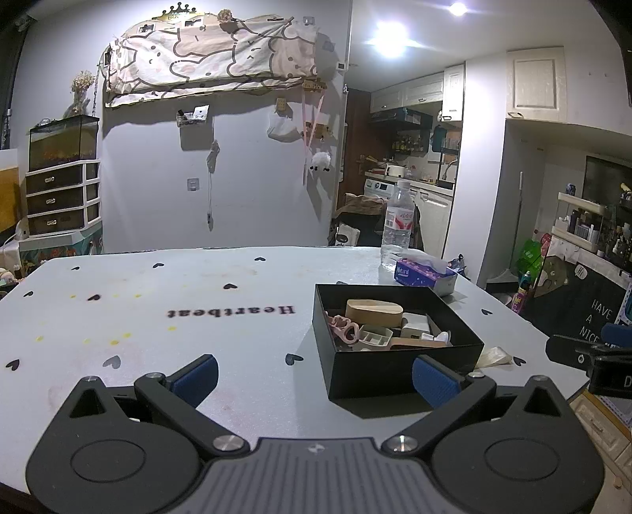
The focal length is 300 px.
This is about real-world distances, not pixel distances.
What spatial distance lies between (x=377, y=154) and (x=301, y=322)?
3.488 m

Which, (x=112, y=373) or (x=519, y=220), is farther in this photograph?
(x=519, y=220)

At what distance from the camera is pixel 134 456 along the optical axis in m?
0.048

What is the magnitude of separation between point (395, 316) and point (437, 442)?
1.247ft

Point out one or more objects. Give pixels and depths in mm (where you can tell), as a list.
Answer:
- black open box [371,372]: 314 mm
- water bottle [398,223]
- tan oval wooden box [373,312]: 432 mm
- purple tissue box [425,274]: 589 mm
- beige divided tray [373,336]

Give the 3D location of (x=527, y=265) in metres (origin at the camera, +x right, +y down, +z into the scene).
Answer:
(1.419, -0.155, 1.605)

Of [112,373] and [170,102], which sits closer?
[112,373]

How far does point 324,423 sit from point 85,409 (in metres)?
0.263

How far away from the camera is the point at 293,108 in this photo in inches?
45.06

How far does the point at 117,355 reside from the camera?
1.124ft

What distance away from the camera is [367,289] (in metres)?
0.468

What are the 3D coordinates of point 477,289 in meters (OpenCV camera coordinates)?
(0.413, 0.001, 0.673)

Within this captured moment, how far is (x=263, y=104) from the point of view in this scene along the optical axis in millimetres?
1108

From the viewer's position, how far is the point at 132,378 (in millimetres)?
309

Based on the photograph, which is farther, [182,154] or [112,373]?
[182,154]

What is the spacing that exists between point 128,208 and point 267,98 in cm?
80.8

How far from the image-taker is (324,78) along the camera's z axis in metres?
1.106

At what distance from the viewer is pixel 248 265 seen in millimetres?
685
